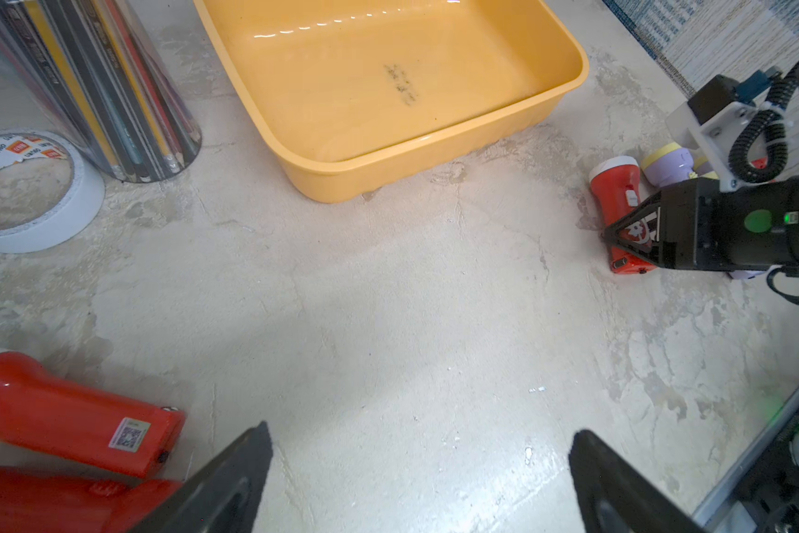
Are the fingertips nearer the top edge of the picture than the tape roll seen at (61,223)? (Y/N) N.
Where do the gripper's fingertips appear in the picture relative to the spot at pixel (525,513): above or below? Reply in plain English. In the picture, the gripper's fingertips are above the spot at pixel (525,513).
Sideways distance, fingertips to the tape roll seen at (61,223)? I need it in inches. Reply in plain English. Taken left-right from the claw, the tape roll seen at (61,223) is located 10.7 in to the left.
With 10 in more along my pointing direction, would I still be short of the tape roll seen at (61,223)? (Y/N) N
